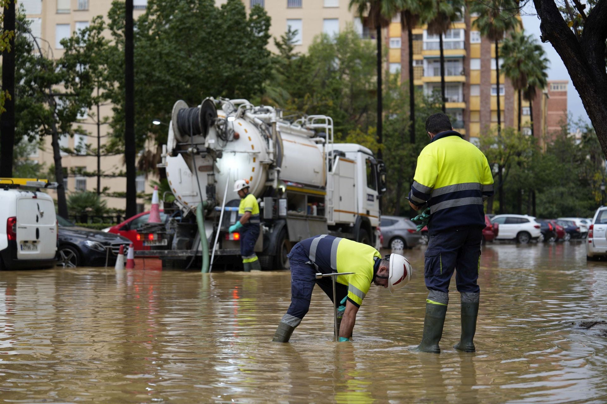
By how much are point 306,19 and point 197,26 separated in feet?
123

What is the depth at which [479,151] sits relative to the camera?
7.01 metres

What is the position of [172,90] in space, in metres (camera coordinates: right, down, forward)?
(-4.94, -4.19, 32.94)

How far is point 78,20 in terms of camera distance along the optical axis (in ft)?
221

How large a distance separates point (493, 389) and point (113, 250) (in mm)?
15254

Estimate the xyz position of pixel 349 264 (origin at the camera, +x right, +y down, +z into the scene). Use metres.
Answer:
(0.38, 0.52, 7.27)

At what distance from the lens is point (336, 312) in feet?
25.0

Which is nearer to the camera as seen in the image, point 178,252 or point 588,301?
point 588,301

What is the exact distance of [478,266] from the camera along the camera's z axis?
733cm

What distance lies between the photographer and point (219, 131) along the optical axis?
17.7 meters

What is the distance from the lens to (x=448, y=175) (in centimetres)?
707

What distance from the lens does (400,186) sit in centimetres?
4825

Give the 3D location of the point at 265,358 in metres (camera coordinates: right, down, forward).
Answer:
(-0.30, 1.21, 6.73)

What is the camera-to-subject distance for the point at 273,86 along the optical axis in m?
45.2

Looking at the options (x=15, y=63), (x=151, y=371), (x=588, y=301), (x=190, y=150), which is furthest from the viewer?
(x=15, y=63)

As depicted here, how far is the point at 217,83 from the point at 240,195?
16.8m

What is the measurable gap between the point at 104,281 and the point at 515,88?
5289 cm

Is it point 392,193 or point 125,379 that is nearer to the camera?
point 125,379

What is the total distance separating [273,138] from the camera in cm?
1830

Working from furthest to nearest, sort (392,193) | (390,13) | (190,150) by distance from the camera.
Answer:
(392,193)
(390,13)
(190,150)

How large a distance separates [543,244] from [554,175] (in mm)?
23937

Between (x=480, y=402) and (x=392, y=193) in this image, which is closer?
(x=480, y=402)

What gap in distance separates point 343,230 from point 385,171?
2734 mm
